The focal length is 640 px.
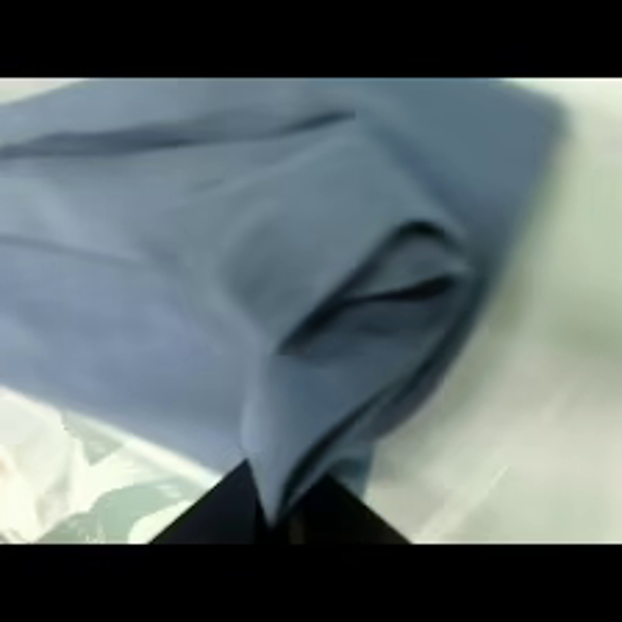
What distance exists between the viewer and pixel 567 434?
0.507 feet

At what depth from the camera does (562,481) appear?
6.40 inches

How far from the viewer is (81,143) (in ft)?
0.748

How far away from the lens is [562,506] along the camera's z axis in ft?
0.547

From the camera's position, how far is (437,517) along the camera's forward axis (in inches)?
8.23

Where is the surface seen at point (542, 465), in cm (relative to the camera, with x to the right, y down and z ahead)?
(7.0, 3.1, 16.4)

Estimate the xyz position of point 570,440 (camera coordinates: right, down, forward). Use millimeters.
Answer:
(73, 23, 155)

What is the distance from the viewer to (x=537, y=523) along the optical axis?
0.176 m

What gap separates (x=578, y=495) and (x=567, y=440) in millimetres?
17

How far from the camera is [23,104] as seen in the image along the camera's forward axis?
0.235 m

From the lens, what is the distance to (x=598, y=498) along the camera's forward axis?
0.516 ft

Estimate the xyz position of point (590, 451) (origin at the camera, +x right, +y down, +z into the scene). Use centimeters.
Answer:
(7.6, 2.5, 15.2)

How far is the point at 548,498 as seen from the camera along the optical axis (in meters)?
0.168
